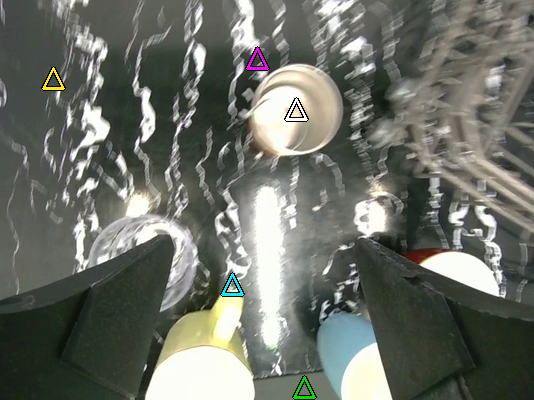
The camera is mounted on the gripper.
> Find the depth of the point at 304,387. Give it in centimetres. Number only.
38.5
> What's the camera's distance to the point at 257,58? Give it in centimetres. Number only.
36.0
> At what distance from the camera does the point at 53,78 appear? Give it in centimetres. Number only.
32.5
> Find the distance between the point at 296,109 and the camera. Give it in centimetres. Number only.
34.7
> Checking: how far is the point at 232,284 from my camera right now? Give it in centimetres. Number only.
36.7
